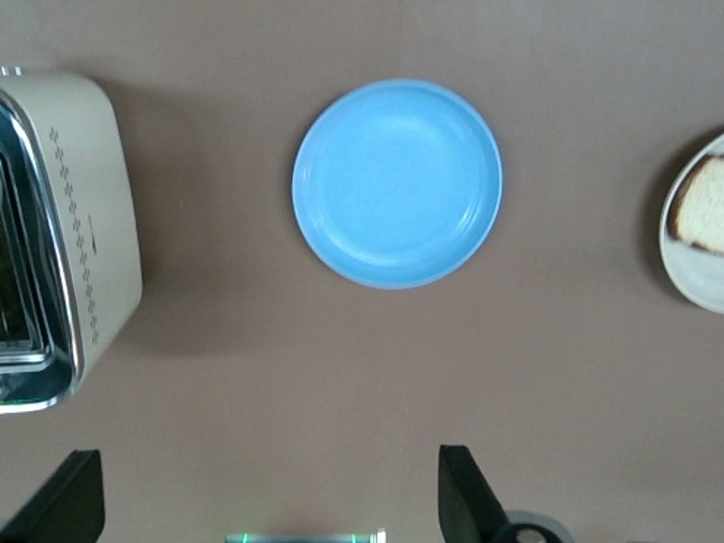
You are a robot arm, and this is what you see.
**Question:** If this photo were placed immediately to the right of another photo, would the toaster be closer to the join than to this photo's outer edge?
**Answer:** yes

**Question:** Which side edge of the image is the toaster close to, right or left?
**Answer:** left

